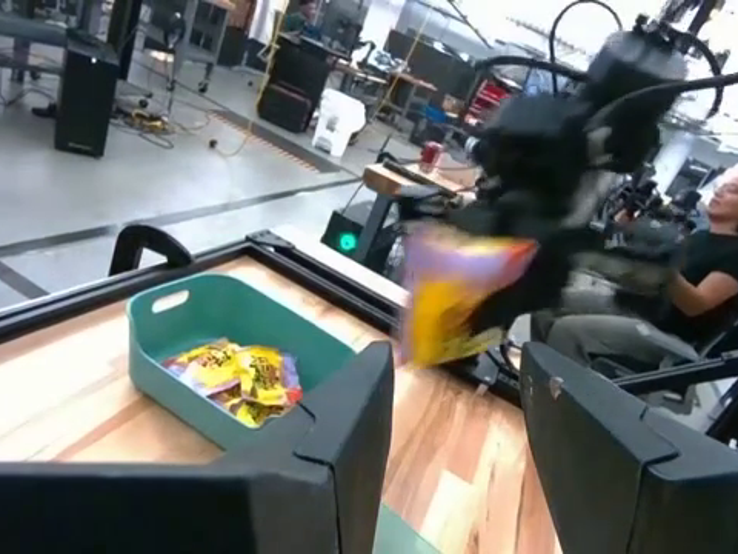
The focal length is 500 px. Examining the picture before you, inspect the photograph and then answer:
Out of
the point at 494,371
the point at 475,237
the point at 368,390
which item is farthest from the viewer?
the point at 494,371

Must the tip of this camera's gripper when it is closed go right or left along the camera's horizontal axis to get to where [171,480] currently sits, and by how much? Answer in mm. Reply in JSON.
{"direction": "left", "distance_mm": 35}

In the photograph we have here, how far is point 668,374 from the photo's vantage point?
0.614m

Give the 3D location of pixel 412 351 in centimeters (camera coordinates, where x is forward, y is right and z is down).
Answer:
(27.4, 2.5, 4.1)

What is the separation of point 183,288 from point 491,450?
0.398 meters

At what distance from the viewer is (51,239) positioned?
228.8 centimetres

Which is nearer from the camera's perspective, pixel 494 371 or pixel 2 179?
pixel 494 371

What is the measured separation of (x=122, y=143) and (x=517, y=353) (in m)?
3.638

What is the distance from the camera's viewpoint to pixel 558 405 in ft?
0.264

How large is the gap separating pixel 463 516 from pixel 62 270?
2118 mm

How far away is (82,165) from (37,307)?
3.007m

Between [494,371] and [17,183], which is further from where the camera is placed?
[17,183]

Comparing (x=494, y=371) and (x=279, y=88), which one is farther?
(x=279, y=88)

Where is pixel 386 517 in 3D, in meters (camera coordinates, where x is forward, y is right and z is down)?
(0.374, 0.014, 0.182)

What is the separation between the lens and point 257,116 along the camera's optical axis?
5.702 meters

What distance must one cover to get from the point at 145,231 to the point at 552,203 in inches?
21.63

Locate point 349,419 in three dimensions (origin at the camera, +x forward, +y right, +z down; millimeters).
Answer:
(70, -2, 20)

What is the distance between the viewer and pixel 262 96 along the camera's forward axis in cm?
552.8

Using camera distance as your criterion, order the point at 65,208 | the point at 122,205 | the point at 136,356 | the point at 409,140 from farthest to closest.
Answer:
the point at 409,140 > the point at 122,205 > the point at 65,208 > the point at 136,356

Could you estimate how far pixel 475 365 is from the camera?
71.8 cm

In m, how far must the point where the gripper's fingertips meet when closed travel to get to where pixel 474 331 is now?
0.179

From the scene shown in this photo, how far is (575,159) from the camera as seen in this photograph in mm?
290

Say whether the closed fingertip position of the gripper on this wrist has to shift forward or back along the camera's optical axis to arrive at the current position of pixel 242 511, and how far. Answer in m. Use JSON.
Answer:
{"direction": "back", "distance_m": 0.072}

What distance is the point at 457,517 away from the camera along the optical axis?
48.0cm

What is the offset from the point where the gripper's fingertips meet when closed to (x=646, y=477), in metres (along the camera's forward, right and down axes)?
(-0.052, 0.012, 0.004)

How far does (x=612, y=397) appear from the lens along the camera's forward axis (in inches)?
2.91

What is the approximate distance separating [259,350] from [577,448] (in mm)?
497
